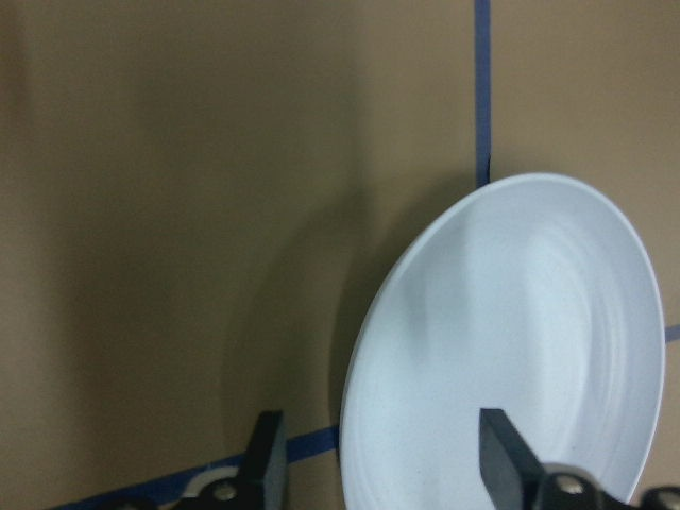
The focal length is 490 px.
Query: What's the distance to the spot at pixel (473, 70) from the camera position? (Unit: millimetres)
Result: It's 249 millimetres away.
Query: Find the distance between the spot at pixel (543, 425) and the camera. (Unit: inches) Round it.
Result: It's 11 inches away.
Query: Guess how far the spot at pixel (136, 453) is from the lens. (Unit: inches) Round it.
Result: 7 inches.
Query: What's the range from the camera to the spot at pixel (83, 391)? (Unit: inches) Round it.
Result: Close to 7 inches.
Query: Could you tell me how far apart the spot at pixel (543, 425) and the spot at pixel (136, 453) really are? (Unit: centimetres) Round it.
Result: 21 centimetres
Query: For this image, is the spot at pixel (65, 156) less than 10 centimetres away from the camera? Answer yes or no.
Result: No.
